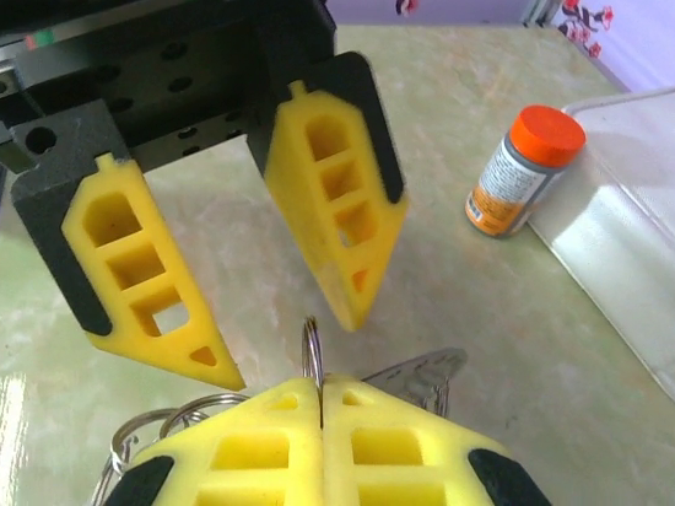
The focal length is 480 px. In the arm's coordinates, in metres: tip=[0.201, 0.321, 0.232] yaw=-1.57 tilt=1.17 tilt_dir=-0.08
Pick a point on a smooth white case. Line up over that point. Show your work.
Smooth white case: at (640, 286)
Where the gripper would land: below the picture
Error right in the picture: about 0.269 m
Error up in the picture: about 0.154 m
Picture right, in the arm's axes = (cos(yaw), sin(yaw)) = (cos(-1.57), sin(-1.57)) = (0.001, -1.000)
Picture up, in the arm's axes = (-sin(yaw), cos(yaw)) = (1.000, 0.001)
Move = error right * picture right + error up * picture up = 0.269 * (0.001, -1.000) + 0.154 * (1.000, 0.001) = (0.154, -0.269) m
Goal = tip + move = (0.201, 0.321) + (0.154, -0.269) = (0.355, 0.052) m
Distance to move = sqrt(0.154^2 + (-0.269)^2) = 0.310 m
Lined up already (within 0.02 m)? 0.310 >= 0.02, so no
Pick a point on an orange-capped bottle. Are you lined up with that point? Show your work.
Orange-capped bottle: at (523, 168)
Where the gripper would land: below the picture
Error right in the picture: about 0.183 m
Error up in the picture: about 0.229 m
Picture right, in the arm's axes = (cos(yaw), sin(yaw)) = (cos(-1.57), sin(-1.57)) = (0.001, -1.000)
Picture up, in the arm's axes = (-sin(yaw), cos(yaw)) = (1.000, 0.001)
Move = error right * picture right + error up * picture up = 0.183 * (0.001, -1.000) + 0.229 * (1.000, 0.001) = (0.229, -0.183) m
Goal = tip + move = (0.201, 0.321) + (0.229, -0.183) = (0.430, 0.138) m
Distance to move = sqrt(0.229^2 + (-0.183)^2) = 0.293 m
Lined up (within 0.02 m)? 0.293 >= 0.02, so no
